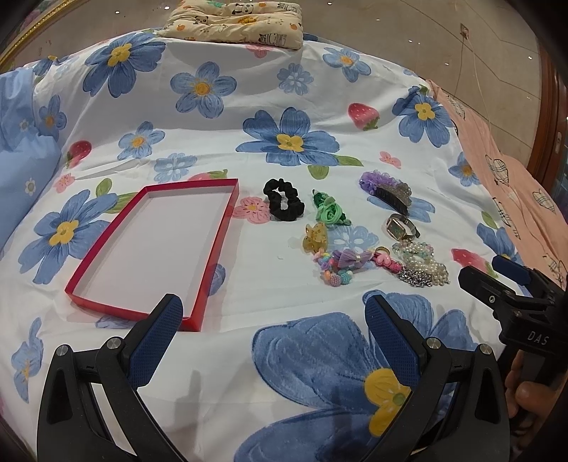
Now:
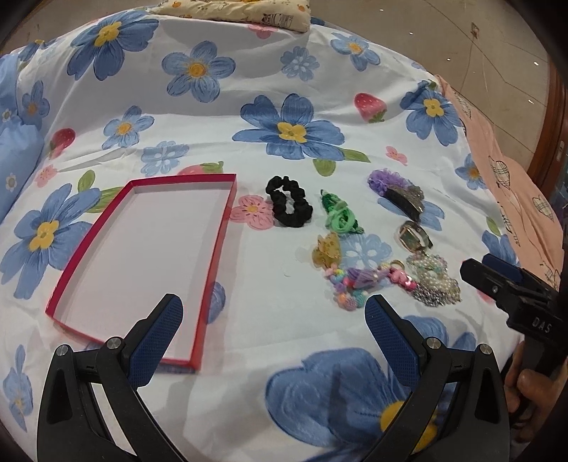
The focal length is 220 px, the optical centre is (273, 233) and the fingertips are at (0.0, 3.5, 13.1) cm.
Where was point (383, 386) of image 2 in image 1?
[366, 351]
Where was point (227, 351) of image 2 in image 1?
[224, 316]
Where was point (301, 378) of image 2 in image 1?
[284, 333]
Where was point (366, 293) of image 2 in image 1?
[351, 272]
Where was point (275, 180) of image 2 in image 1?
[272, 182]
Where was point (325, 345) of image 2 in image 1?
[310, 312]
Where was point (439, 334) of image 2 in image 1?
[423, 309]
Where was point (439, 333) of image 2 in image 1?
[423, 307]
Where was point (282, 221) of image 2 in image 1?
[277, 216]
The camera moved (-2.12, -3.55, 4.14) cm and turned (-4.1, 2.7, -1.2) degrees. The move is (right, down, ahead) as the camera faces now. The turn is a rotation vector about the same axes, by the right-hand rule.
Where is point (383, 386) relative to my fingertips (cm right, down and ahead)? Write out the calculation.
Same point in image 1: (366, 351)
Lens distortion: too large to triangulate
Estimated depth ~ 13.8 cm
Right of the camera ~ 9.5 cm
Down from the camera ~ 13.3 cm
Offset = (right, down, depth) - fingertips = (9.5, 13.3, 13.8) - (0.0, 3.5, 13.1) = (9.5, 9.8, 0.7) cm
Between the fingers? no
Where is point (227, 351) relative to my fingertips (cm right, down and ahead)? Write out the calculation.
Same point in image 1: (224, 316)
Lens distortion: too large to triangulate
Estimated depth ~ 17.3 cm
Right of the camera ~ -4.1 cm
Down from the camera ~ 10.5 cm
Offset = (right, down, depth) - fingertips = (-4.1, 10.5, 17.3) - (0.0, 3.5, 13.1) = (-4.1, 7.0, 4.2) cm
Between the fingers? no
